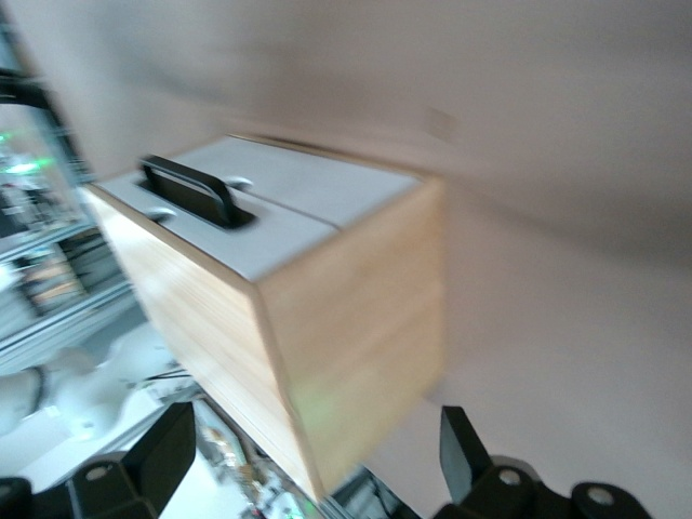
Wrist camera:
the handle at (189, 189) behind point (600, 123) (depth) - 12 centimeters
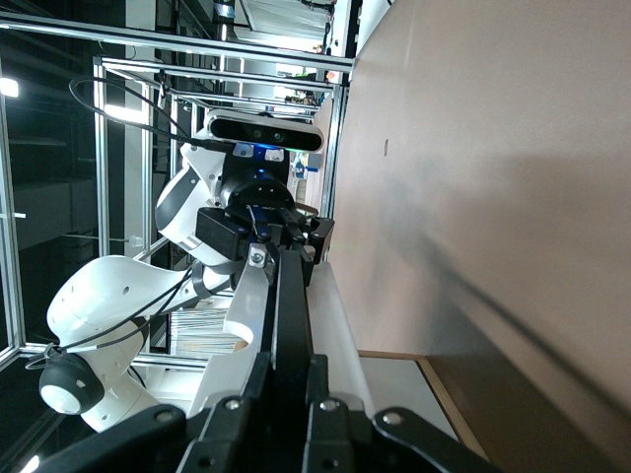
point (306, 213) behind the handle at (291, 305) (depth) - 19 centimeters
